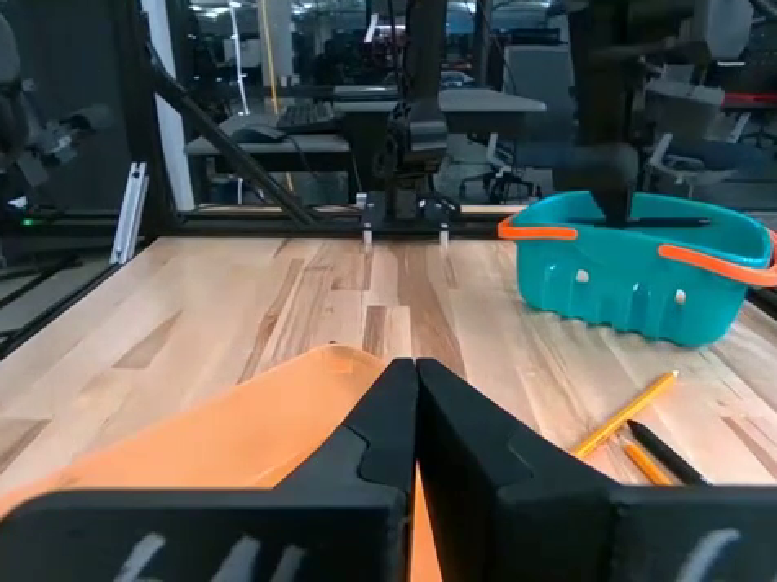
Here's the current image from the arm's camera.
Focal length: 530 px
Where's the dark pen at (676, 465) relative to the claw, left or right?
Right
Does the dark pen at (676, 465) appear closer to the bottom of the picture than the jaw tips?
Yes
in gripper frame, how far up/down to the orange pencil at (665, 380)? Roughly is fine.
16 cm down
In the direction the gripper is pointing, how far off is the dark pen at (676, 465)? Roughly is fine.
17 cm
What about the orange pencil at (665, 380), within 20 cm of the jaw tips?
No
